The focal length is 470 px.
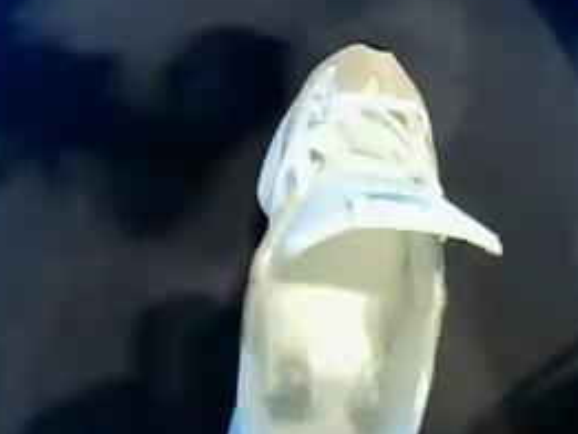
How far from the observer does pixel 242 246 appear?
0.30m

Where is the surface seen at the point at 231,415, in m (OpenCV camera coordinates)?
(-0.038, 0.119, 0.267)

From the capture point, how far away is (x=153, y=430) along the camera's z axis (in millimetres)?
260

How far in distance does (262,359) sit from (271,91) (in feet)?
0.68

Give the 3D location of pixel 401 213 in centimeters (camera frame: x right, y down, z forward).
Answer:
(3.4, -0.1, 13.8)

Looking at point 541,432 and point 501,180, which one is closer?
point 541,432

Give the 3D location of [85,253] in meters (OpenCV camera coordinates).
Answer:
(-0.135, 0.020, 0.288)

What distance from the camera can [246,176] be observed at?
0.31 meters

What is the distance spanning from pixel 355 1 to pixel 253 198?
0.648 feet

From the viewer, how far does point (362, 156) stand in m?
0.21

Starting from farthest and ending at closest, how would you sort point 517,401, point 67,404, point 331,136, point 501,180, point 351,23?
point 351,23 > point 501,180 > point 517,401 > point 67,404 > point 331,136

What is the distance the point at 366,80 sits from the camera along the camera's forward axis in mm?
261

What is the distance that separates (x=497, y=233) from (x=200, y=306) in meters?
0.21

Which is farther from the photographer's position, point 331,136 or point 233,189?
point 233,189

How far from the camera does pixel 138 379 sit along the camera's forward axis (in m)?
0.27

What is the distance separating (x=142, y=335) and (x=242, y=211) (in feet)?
0.33

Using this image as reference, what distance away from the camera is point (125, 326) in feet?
0.91

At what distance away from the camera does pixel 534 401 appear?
282 millimetres

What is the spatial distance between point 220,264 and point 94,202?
98 millimetres

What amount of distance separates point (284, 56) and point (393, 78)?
0.11 meters

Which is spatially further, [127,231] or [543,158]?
[543,158]

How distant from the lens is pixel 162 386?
0.880 feet

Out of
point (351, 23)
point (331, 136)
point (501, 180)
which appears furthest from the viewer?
point (351, 23)
